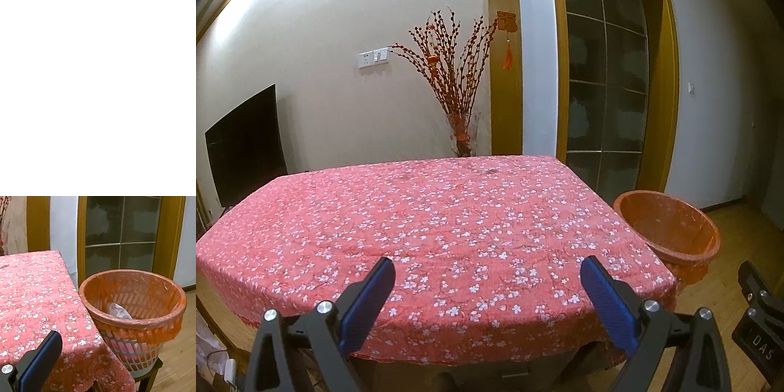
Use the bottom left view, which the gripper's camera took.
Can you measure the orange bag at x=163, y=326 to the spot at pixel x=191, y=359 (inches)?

about 37.8 inches

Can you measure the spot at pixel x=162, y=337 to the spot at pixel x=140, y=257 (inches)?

about 62.0 inches

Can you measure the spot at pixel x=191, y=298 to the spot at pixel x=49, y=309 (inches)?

about 74.5 inches

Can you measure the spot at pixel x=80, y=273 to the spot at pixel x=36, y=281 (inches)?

about 34.7 inches

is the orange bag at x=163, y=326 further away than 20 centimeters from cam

yes

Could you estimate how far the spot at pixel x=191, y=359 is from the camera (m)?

about 1.053 meters

